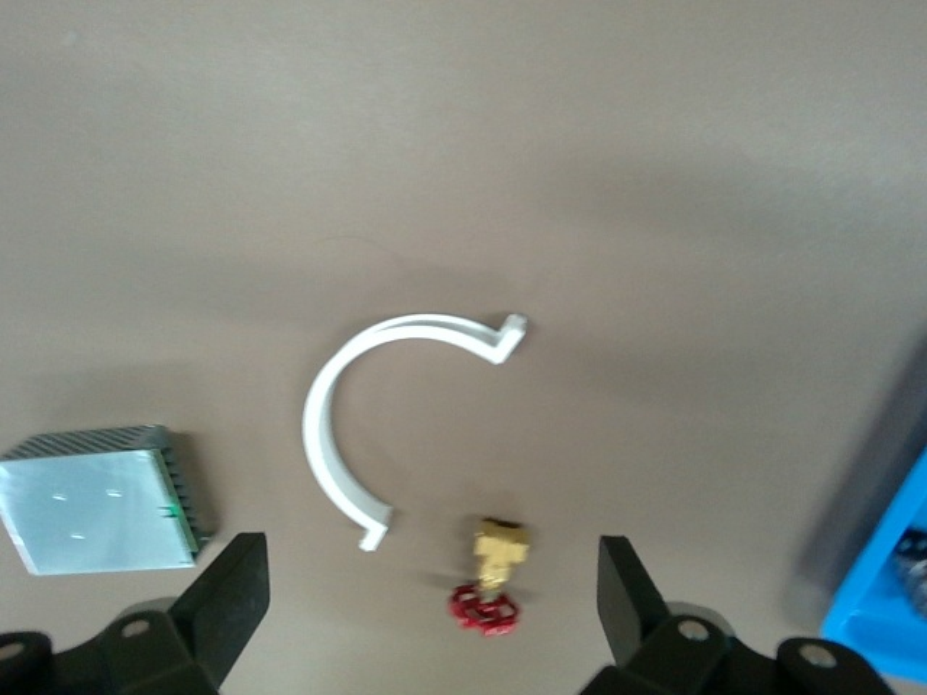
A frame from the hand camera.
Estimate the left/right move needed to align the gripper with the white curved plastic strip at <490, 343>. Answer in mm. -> 24 mm to the right.
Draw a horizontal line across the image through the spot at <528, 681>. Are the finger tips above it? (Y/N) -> Y.
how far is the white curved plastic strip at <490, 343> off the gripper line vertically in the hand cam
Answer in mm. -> 52 mm up.
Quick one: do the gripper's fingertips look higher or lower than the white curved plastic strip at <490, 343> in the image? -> Lower.
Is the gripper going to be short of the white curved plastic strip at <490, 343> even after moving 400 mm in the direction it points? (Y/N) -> N.
